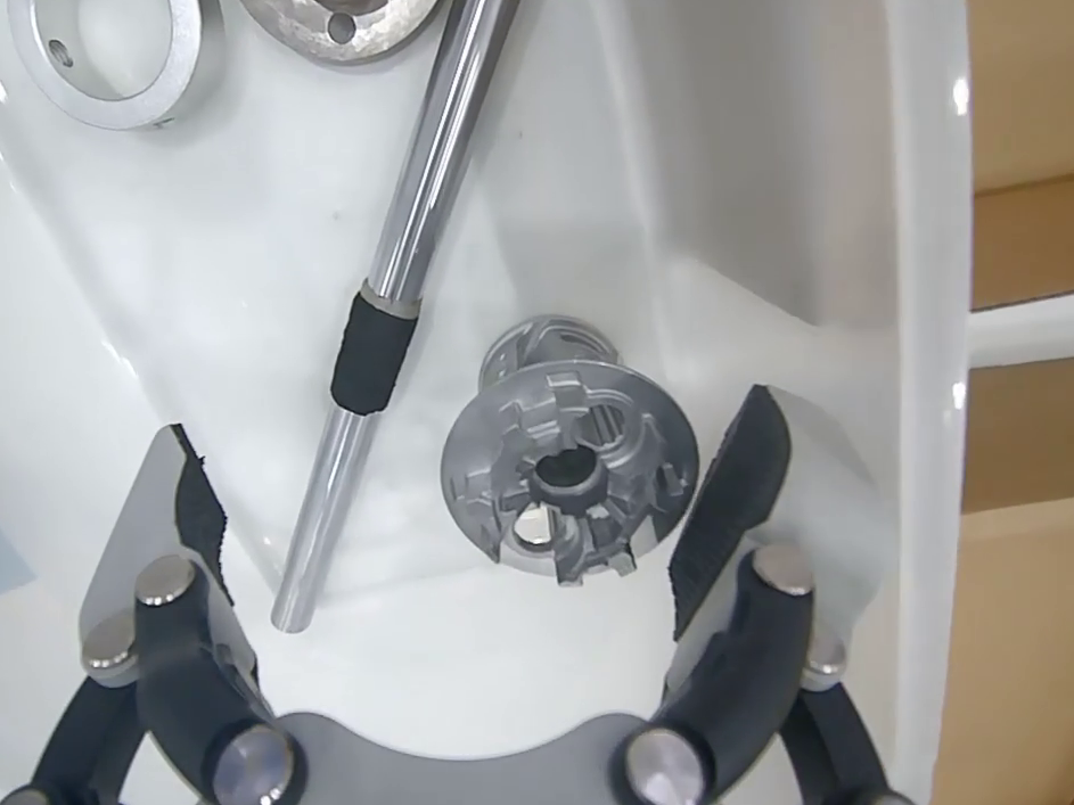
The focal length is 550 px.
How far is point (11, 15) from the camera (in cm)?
13.4
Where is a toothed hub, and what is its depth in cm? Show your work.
Pixel: (570, 476)
Endpoints: (483, 551), (639, 373)
Size in the image = sqrt((639 - 483)^2 + (551 - 373)^2) = 237 px
Physical size: about 5.0 cm
Distance from the camera = focal length * physical size / size in the image = 550 * 5.0 / 237 = 11.6 cm
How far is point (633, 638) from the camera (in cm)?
22.4
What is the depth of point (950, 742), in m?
0.244
